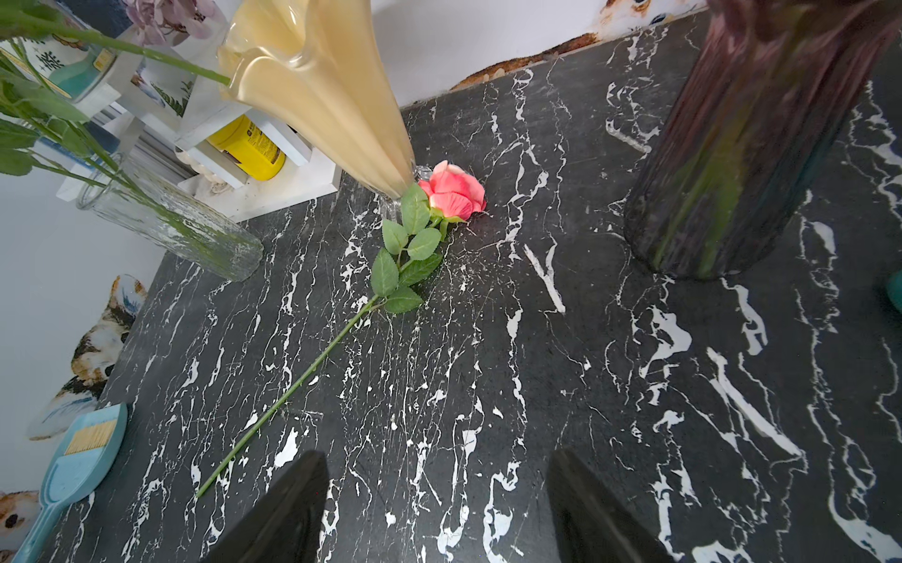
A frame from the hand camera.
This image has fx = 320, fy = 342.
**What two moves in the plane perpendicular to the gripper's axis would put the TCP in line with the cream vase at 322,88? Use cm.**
The in-plane displacement from the gripper axis to the cream vase at 322,88 amounts to 9.4 centimetres to the left and 10.6 centimetres up.

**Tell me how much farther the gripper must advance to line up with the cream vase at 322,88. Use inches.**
The remaining forward travel before the fingers are even with the cream vase at 322,88 is 8.4 inches.

